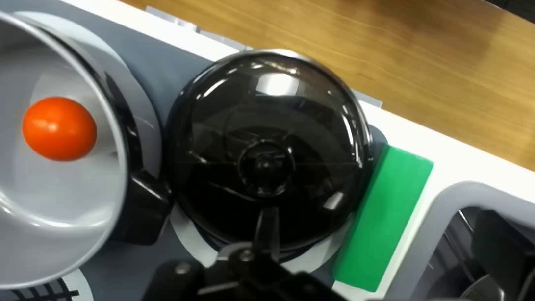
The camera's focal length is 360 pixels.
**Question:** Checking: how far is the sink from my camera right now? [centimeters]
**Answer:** 22.9

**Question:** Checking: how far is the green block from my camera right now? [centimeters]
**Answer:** 21.5

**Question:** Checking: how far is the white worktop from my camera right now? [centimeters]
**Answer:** 22.4

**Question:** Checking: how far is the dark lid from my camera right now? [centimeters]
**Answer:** 20.3

